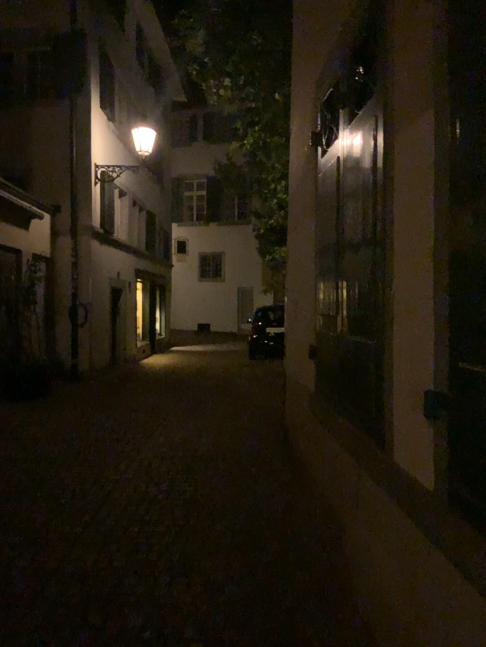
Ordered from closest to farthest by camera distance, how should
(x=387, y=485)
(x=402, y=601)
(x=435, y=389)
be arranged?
(x=435, y=389)
(x=402, y=601)
(x=387, y=485)

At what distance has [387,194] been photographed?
2.31 m

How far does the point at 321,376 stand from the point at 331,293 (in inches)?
22.9

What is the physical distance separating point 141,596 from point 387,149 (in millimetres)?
2527

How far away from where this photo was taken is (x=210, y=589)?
114 inches

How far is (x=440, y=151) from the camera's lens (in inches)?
69.1

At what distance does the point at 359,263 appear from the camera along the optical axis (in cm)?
272

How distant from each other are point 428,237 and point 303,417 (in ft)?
9.08

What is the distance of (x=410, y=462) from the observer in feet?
6.85

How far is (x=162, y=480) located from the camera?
4.70 metres

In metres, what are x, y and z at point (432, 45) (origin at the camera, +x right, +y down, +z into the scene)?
(0.64, -0.91, 1.82)

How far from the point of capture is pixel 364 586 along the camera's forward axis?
2.55 metres

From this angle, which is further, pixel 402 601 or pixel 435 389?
pixel 402 601

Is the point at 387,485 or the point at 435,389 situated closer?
the point at 435,389

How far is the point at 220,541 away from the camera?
137 inches

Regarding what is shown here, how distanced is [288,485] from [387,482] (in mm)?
2334

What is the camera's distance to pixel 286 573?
10.0 feet

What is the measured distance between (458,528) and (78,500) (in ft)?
10.8

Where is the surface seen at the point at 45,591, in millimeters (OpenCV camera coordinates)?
(-1051, 1474, 2902)

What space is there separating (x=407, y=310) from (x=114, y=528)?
2648 millimetres

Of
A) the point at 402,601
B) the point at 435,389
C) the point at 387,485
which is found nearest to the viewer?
the point at 435,389

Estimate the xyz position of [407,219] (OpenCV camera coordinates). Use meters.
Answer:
(0.64, -0.38, 2.10)
